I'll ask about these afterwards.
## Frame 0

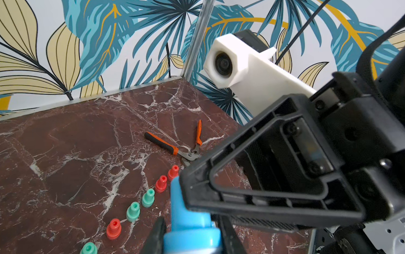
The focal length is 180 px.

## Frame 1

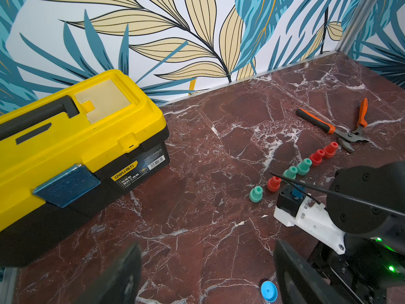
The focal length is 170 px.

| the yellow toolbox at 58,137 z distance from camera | 26.1 centimeters |
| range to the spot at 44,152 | 24.4 centimeters |
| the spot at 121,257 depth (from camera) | 8.1 centimeters |
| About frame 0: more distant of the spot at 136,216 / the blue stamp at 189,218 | the spot at 136,216 |
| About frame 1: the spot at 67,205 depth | 28.2 centimeters |
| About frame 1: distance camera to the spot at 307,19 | 57.7 centimeters |
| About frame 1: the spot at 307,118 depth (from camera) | 48.1 centimeters |
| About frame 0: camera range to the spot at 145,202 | 39.7 centimeters |
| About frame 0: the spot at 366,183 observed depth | 8.9 centimeters |
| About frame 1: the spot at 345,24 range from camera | 65.1 centimeters |
